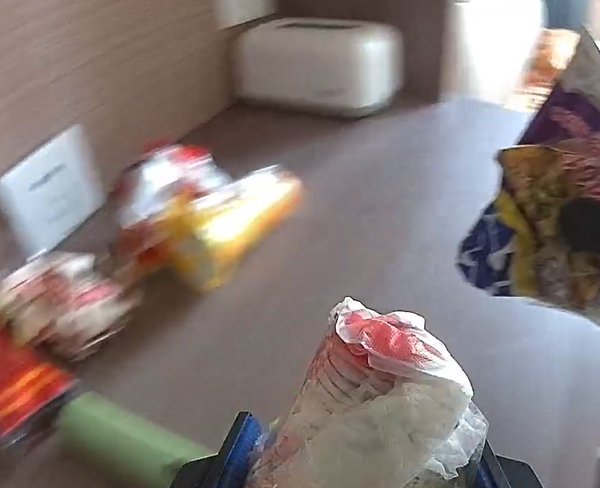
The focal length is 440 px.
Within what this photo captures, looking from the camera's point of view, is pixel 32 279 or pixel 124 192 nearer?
pixel 32 279

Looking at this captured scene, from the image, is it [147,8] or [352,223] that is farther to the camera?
[147,8]

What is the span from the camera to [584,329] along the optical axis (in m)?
0.23

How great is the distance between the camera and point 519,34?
109.1cm

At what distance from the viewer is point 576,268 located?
13.0cm

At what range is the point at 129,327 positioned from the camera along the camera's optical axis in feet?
0.88

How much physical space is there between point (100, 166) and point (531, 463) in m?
0.40

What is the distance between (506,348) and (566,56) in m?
1.63

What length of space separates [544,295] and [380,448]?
0.323 ft

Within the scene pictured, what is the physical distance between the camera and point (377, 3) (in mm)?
463

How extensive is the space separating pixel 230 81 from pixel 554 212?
1.447 ft

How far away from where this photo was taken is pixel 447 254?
0.957ft

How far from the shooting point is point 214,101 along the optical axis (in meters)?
0.49

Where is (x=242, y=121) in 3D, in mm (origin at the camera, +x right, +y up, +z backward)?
(-66, 138, -484)

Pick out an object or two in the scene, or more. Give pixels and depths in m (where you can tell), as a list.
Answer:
- grey desk (350, 211): 0.336 m
- purple bag (542, 187): 0.145 m
- crumpled clear plastic wrapper (371, 449)

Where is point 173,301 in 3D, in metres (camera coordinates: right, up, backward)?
(-0.083, -0.035, -0.281)

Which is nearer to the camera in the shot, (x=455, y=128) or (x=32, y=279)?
(x=32, y=279)

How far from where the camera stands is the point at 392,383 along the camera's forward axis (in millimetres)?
91
